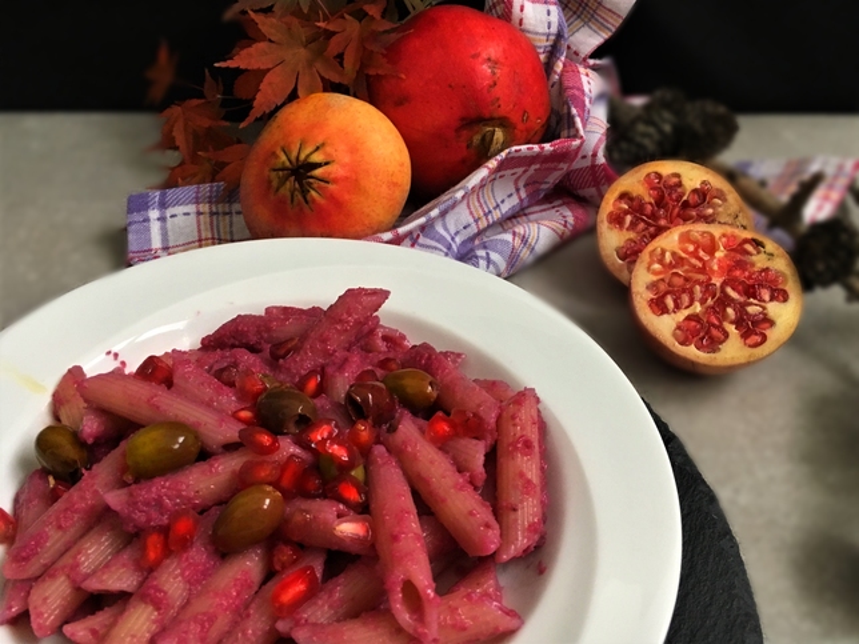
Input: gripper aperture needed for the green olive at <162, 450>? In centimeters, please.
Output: 1.3 cm
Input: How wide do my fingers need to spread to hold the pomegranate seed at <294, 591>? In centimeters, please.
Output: 0.8 cm
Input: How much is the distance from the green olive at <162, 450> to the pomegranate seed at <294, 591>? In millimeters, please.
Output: 51 mm
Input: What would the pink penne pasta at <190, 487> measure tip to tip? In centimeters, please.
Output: 5.0 cm
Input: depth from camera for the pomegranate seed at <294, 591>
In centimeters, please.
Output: 30.3 cm
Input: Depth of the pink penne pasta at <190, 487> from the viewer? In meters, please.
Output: 0.314 m
